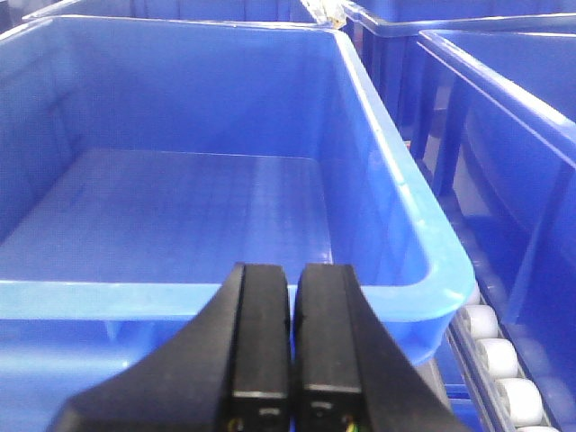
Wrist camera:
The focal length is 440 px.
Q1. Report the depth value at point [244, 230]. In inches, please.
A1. 17.1 inches.

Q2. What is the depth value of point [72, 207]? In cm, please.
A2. 45.0 centimetres.

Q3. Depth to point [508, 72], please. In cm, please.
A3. 55.3 centimetres.

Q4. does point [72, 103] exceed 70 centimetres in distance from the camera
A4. No.

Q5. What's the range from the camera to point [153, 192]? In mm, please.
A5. 480 millimetres.

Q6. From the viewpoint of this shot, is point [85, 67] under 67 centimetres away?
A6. Yes.

